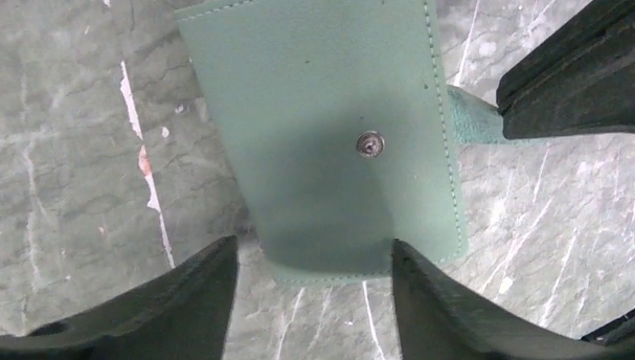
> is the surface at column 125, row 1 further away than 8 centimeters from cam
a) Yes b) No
a
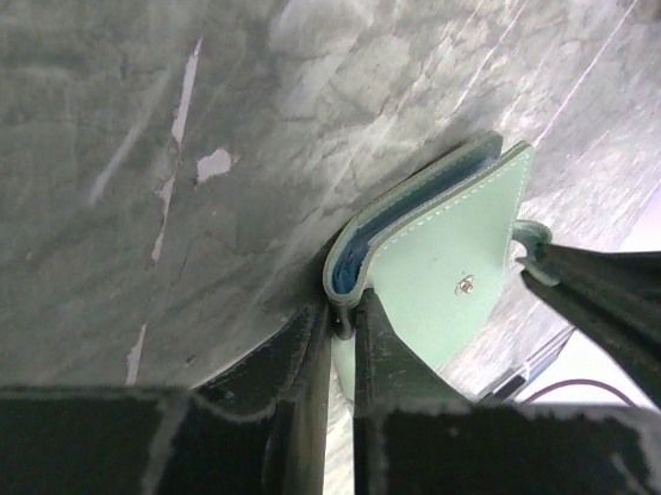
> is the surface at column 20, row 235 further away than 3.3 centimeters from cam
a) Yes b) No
a
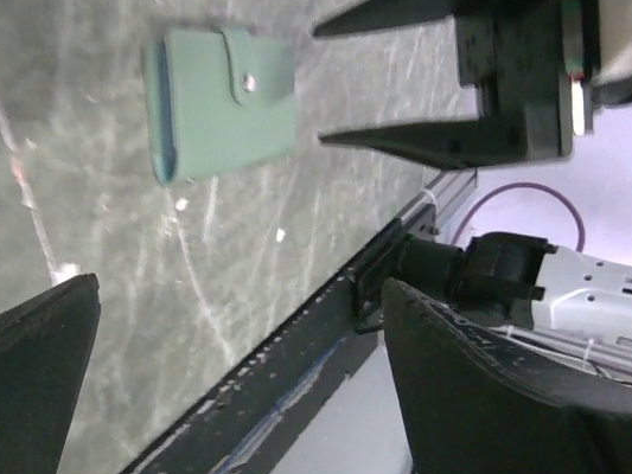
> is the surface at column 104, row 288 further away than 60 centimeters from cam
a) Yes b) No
b
